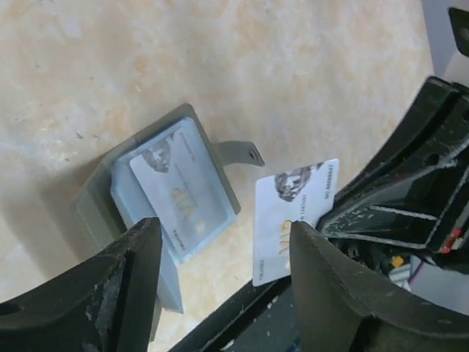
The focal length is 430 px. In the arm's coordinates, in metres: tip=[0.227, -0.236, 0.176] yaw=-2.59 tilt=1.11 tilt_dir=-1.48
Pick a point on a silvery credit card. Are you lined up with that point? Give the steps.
Silvery credit card: pixel (167, 167)
Going straight down, the gripper lands at: (50, 218)
Offset right in the image ≈ 0.077 m
Offset up in the image ≈ 0.036 m
Image right, in the arm's axes = (cos(yaw), sin(yaw)) = (cos(-2.59), sin(-2.59)) = (-0.852, -0.524)
Image up, in the arm's axes = (-sin(yaw), cos(yaw)) = (0.524, -0.852)
Move = offset right × image right + offset up × image up = 0.077 × (-0.852, -0.524) + 0.036 × (0.524, -0.852) = (-0.047, -0.071) m
Goal = tip + move = (0.227, -0.236) + (-0.047, -0.071) = (0.180, -0.307) m
Distance to move = √((-0.047)² + (-0.071)²) = 0.085 m
Lined up (within 0.02 m)? 0.085 ≥ 0.02, so no
